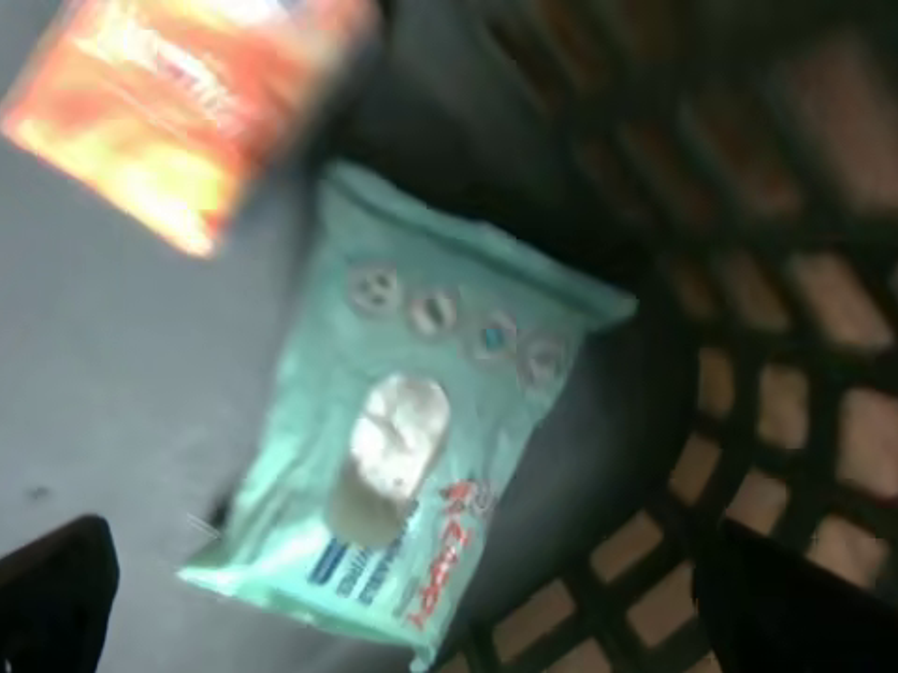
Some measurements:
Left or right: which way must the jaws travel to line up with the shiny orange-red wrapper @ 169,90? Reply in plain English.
The shiny orange-red wrapper @ 169,90 is positioned to the gripper's left.
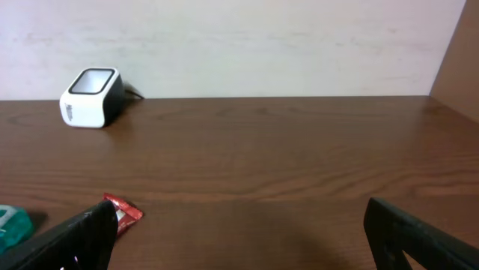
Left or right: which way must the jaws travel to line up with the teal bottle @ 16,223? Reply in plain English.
The teal bottle @ 16,223 is positioned to the gripper's left.
